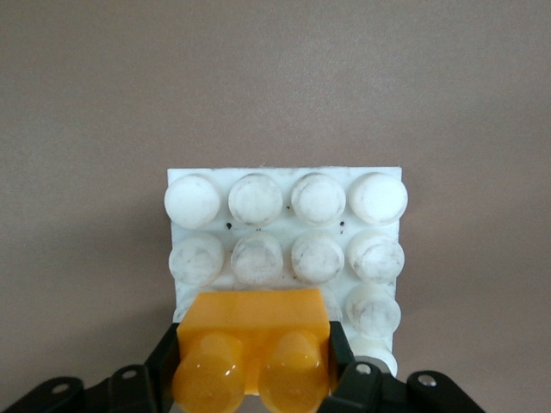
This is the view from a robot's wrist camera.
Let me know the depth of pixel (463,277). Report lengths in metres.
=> 0.20 meters.
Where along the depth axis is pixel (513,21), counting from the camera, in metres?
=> 0.17 meters.
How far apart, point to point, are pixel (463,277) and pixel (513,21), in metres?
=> 0.14 meters.
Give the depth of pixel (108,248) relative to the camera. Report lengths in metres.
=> 0.19 meters.
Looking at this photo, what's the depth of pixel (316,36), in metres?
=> 0.17 meters.
